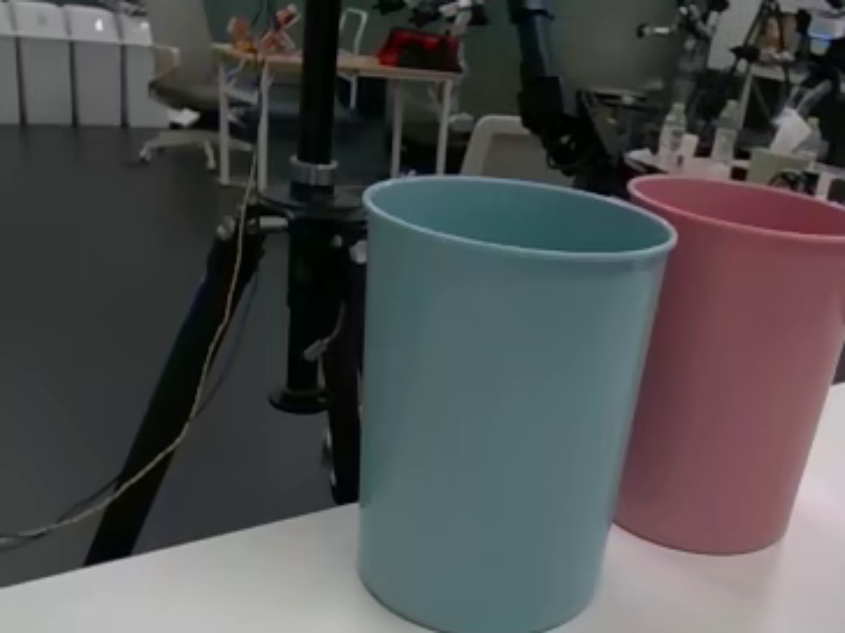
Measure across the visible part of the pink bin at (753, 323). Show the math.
Actual size ≈ 26.3 cm
Edge pixels: (722, 552), (756, 188)
Size in pixels = √((756 - 722)² + (552 - 188)²) = 366 px
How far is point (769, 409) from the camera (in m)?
0.572
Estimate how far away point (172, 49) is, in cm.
522.1
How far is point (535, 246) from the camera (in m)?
0.554
